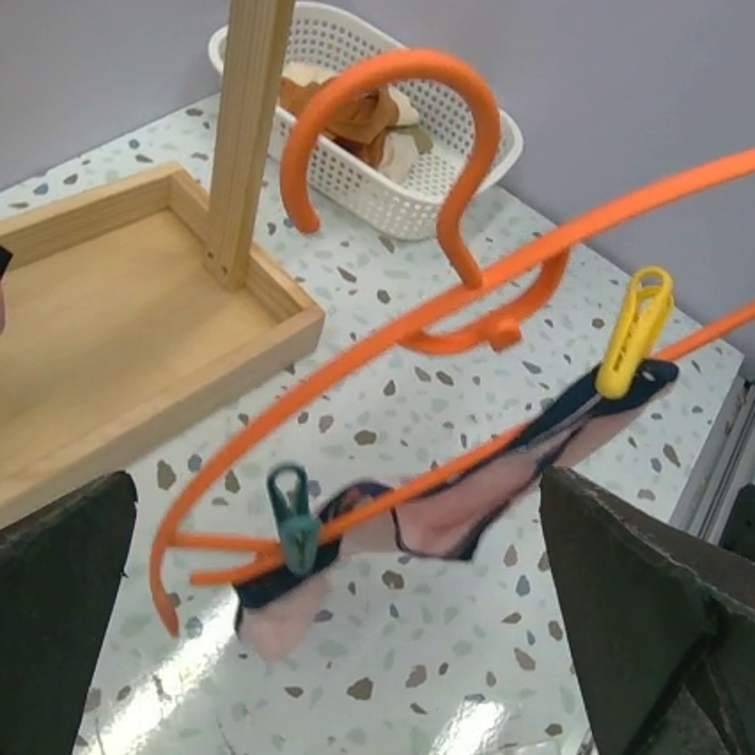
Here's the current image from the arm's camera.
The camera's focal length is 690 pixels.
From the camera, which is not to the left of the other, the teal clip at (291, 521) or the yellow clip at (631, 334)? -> the yellow clip
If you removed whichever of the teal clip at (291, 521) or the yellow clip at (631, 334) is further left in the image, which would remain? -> the yellow clip
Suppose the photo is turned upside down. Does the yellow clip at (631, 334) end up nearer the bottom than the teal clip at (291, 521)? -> yes
